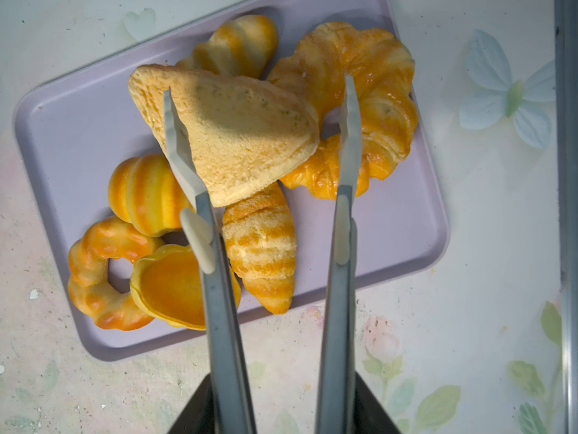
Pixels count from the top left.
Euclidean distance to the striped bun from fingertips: 181 mm.
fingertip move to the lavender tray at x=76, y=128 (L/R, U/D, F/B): Left by 204 mm, up by 54 mm, forward by 232 mm.
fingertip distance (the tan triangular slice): 159 mm.
